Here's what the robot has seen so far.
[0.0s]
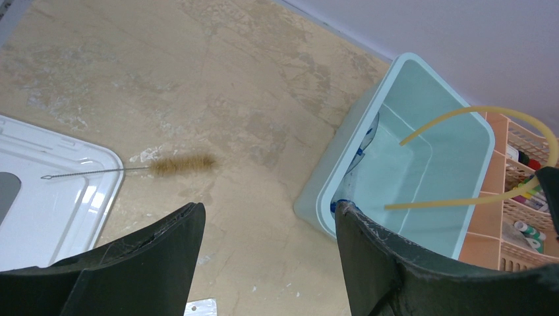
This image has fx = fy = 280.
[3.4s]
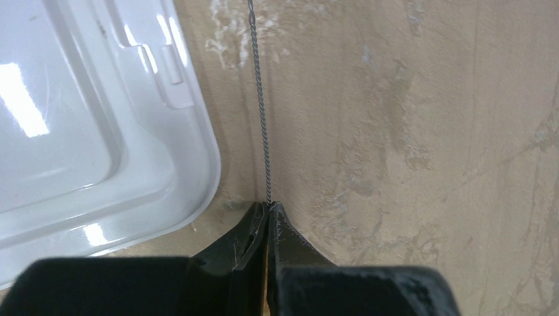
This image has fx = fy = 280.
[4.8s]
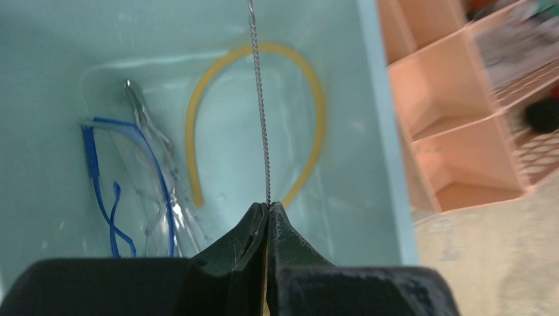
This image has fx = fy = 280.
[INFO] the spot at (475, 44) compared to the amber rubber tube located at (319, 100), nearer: the amber rubber tube located at (319, 100)
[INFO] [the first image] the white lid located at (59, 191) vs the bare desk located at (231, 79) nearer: the white lid
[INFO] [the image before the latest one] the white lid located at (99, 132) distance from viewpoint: 0.114m
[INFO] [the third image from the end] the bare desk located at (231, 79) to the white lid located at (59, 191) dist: 0.276m
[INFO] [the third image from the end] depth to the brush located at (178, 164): 0.404m
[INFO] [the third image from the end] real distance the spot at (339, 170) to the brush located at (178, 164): 0.228m
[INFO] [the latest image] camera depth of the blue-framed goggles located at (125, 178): 0.236m
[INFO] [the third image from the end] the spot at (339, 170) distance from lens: 0.331m
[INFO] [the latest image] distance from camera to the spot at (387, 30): 0.280m
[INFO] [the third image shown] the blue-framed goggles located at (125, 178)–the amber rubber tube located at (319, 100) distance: 0.173m
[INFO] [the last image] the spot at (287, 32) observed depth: 0.222m
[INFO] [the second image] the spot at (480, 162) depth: 0.199m
